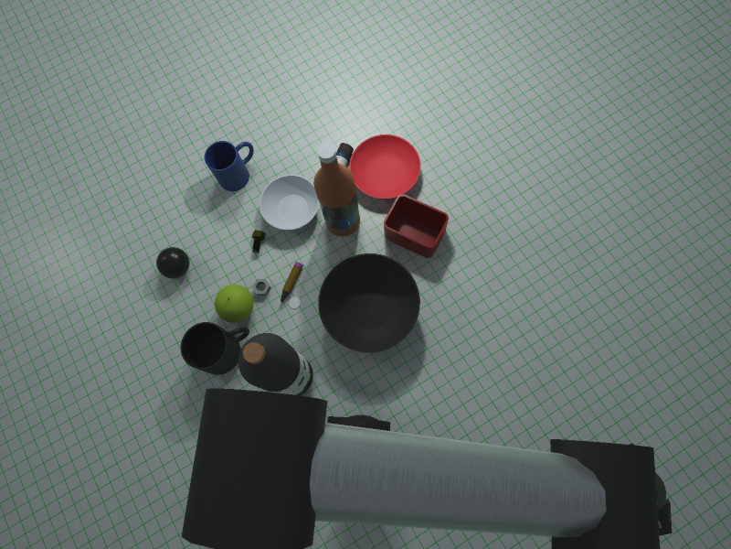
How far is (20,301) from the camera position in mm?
1174

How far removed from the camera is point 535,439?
3.400 feet

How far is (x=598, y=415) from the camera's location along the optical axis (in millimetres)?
1043

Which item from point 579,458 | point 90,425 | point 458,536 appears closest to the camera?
point 579,458

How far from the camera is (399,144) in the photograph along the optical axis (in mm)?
1209

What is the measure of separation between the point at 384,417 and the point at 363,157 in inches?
22.20

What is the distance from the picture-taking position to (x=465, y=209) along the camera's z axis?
118.1 centimetres

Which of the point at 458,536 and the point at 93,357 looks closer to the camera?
the point at 458,536

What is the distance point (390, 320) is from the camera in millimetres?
1112

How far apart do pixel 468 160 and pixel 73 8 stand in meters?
1.090

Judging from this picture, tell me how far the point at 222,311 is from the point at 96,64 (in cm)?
75.6

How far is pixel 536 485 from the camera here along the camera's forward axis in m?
0.519

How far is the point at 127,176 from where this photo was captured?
1249mm

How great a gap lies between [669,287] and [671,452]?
0.323m

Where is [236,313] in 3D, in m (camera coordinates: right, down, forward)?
(-0.257, 0.077, 1.077)

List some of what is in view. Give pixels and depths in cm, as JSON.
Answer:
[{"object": "mug", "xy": [211, 348], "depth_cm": 111.7}, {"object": "bottle", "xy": [274, 365], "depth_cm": 83.8}, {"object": "ball", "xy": [173, 263], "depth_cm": 111.3}]

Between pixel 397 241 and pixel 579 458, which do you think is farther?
pixel 397 241

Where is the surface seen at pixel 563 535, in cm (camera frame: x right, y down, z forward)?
(19.9, 26.2, 54.4)
